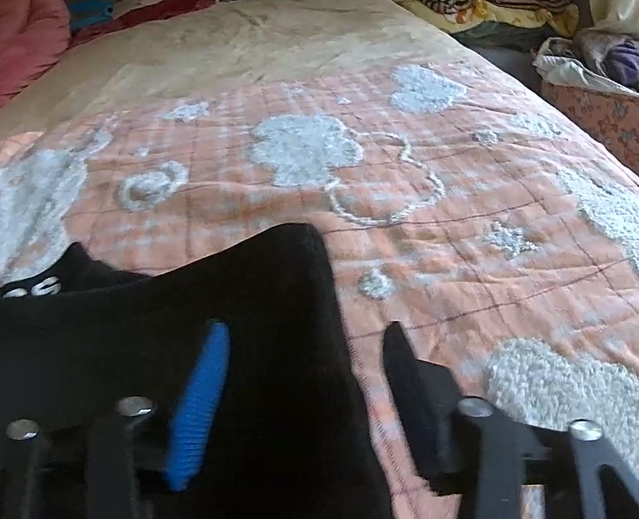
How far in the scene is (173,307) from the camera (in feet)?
0.592

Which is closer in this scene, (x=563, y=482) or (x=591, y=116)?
(x=563, y=482)

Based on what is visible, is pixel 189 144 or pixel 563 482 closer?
pixel 563 482

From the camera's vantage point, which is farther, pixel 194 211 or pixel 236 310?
pixel 194 211

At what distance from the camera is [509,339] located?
17.5 centimetres

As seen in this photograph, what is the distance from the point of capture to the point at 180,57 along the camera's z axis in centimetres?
66.5

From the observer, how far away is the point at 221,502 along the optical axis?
0.389 feet

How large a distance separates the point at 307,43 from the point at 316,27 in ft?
0.473

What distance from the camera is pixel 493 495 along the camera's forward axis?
53mm

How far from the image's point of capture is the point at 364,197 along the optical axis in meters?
0.262

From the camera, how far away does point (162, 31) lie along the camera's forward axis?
96.9 centimetres

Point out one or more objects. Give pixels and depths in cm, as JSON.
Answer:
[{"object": "floral basket", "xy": [621, 108], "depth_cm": 83.7}]

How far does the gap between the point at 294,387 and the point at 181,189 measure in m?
0.205

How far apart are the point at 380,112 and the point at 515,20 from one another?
1.208 metres

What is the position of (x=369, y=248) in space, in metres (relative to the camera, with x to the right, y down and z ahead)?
(0.029, -0.006, 0.226)

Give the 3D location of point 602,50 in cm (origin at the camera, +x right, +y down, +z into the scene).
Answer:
(93.0, -65.2, 88.6)

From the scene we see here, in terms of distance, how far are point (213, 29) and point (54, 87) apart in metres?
0.429

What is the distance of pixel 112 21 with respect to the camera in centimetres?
120.1
